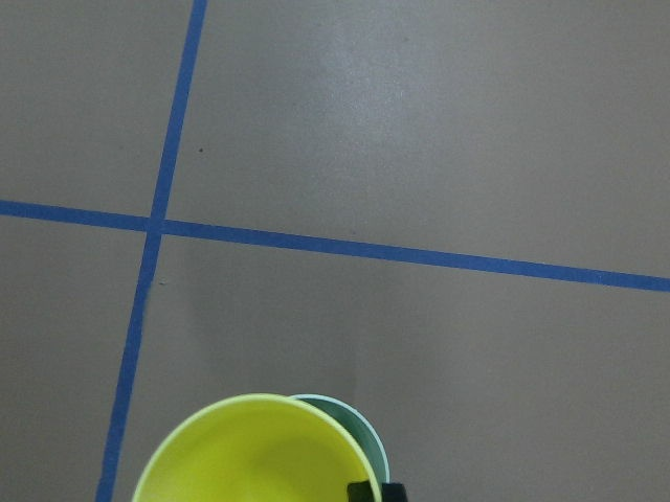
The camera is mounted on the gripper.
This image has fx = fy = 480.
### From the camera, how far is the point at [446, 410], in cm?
31.8cm, roughly.

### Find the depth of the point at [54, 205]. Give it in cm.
The point at [54, 205] sits about 32.2cm away.

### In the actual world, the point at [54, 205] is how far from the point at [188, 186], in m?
Around 0.088m, point to point.

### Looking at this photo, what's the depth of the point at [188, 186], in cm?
I'd say 33.1cm.

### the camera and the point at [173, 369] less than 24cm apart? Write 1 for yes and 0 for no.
0

